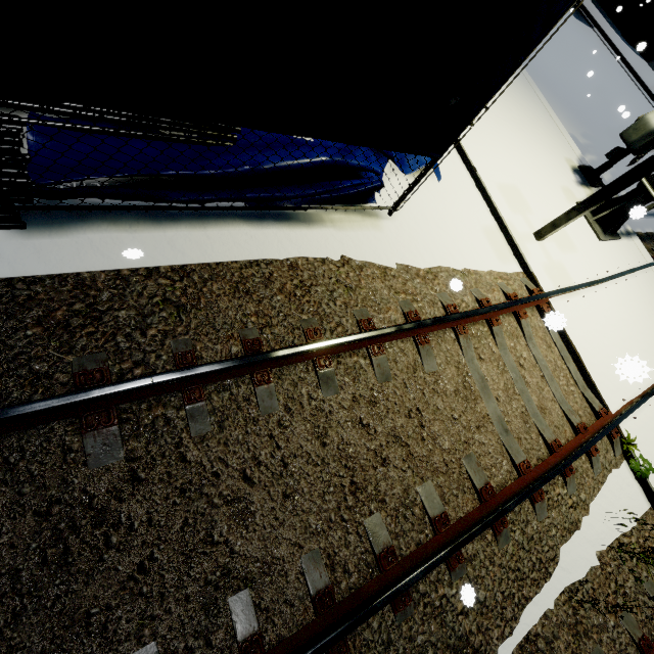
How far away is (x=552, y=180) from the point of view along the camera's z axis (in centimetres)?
754

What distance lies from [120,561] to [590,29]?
30.6 meters

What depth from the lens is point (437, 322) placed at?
394cm

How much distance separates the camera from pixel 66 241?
9.39 ft

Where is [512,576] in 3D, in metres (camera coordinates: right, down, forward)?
(1.91, 2.57, 3.36)

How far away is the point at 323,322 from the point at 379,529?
200cm

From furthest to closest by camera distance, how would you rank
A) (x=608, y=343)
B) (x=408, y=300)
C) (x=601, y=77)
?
(x=601, y=77)
(x=608, y=343)
(x=408, y=300)

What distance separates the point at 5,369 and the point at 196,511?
5.44 feet

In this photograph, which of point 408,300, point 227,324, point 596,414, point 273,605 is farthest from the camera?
point 596,414

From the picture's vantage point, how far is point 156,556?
7.29 feet

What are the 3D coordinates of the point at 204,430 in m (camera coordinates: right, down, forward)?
(-0.98, 0.83, 2.62)

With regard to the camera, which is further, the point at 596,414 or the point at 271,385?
the point at 596,414

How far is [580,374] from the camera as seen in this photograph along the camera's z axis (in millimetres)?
5297

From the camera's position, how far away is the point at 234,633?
2.22 meters

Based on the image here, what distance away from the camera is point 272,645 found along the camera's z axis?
2.29 metres

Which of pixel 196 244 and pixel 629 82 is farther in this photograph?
pixel 629 82

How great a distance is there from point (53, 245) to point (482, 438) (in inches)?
188

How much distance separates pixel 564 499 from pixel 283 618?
12.1 feet

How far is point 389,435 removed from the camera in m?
3.33

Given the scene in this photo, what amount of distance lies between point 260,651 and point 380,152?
5911 millimetres

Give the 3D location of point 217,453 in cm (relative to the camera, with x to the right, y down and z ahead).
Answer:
(-88, 101, 261)

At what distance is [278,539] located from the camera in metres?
2.56

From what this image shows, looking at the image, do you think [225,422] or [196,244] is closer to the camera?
[225,422]
